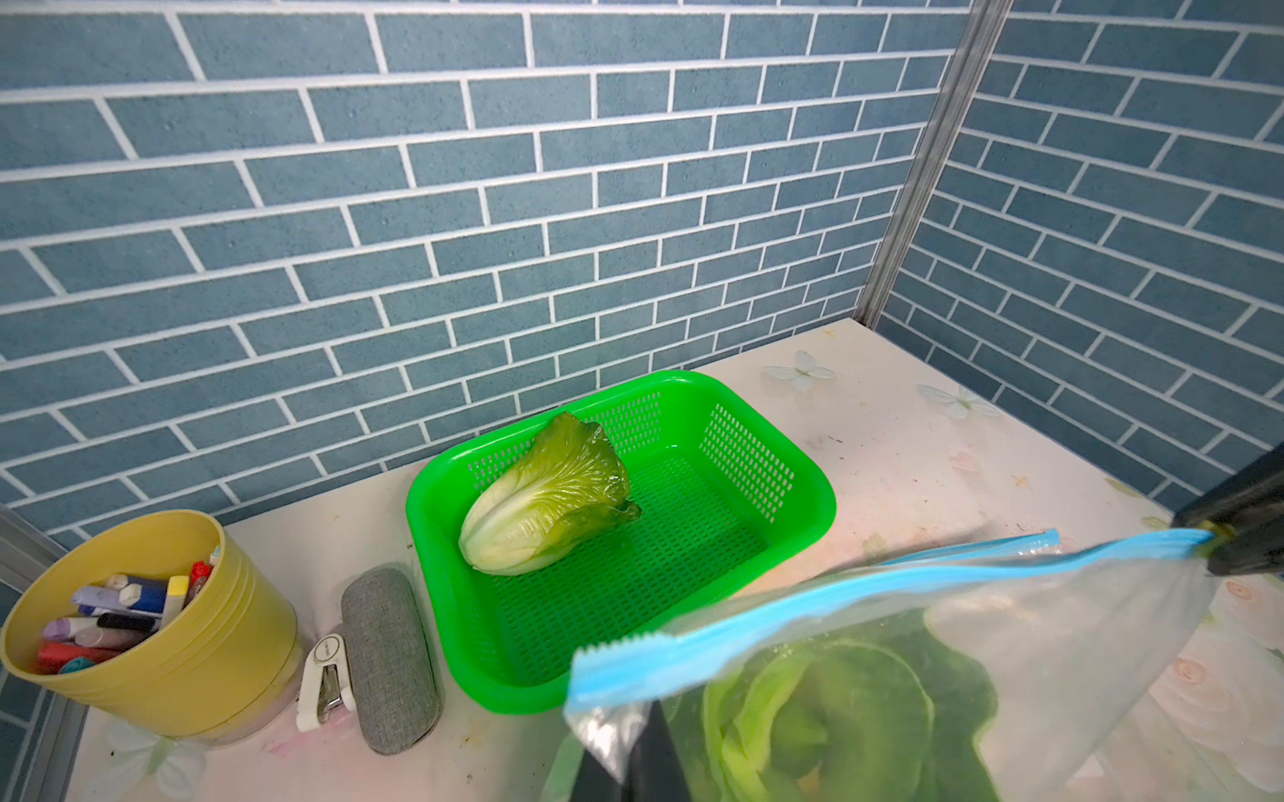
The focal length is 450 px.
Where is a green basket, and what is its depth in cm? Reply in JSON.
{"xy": [733, 494], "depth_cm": 52.7}
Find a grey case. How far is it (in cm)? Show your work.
Position in the image: (390, 663)
Opposite edges: (366, 572), (409, 747)
Apparent span = √((409 - 366)² + (747 - 572)²) = 180 px
Actual span ≈ 15.7 cm
Distance = focal length · actual span / apparent span = 450 · 15.7 / 180 = 39.2 cm
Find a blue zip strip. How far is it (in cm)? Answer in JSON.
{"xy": [630, 675], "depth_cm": 7.6}
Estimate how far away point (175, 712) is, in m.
0.304
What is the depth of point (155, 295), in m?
0.380
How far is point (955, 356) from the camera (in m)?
0.768
